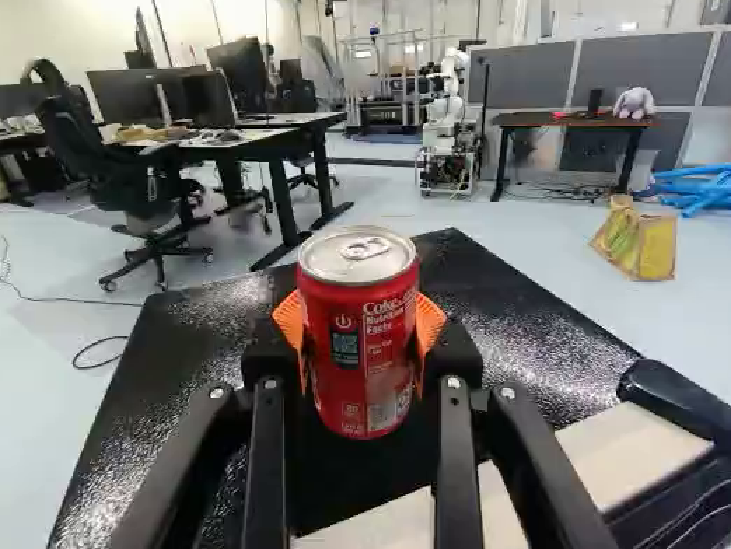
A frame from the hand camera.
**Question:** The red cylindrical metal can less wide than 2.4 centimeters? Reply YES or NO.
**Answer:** NO.

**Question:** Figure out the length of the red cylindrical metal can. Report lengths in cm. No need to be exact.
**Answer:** It's 11 centimeters long.

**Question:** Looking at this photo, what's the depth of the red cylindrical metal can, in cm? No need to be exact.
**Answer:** Looks like 16 centimeters.

